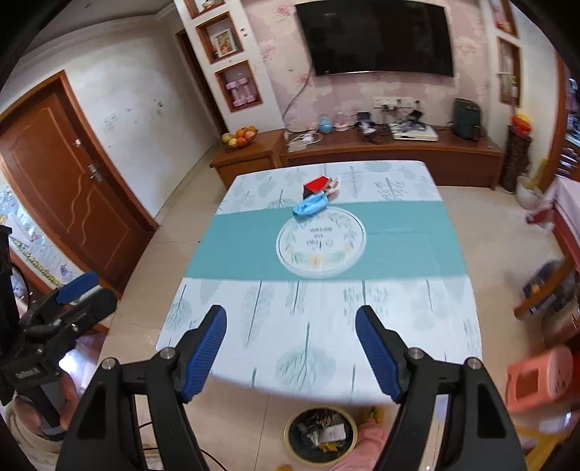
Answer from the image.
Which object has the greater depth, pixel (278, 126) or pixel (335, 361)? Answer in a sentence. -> Ranking pixel (278, 126) and pixel (335, 361) by depth, the farther comes out as pixel (278, 126).
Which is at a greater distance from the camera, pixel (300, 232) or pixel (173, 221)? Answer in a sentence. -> Between pixel (300, 232) and pixel (173, 221), the object deeper in the scene is pixel (173, 221).
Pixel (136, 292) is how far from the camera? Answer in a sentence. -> Along the camera's viewing axis, pixel (136, 292) is 1.54 m out.
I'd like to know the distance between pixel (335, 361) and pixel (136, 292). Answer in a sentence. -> Measured in 3D, the distance from pixel (335, 361) to pixel (136, 292) is 1.86 m.
